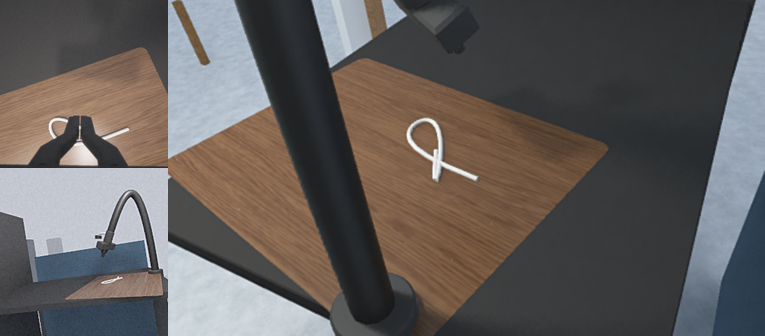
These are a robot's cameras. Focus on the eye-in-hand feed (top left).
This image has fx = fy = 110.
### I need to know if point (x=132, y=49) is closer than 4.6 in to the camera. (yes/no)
no

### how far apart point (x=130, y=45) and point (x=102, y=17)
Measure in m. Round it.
0.11 m

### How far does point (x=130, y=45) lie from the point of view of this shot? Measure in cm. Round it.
28 cm

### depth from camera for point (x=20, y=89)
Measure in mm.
283 mm

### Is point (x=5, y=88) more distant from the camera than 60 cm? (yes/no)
no

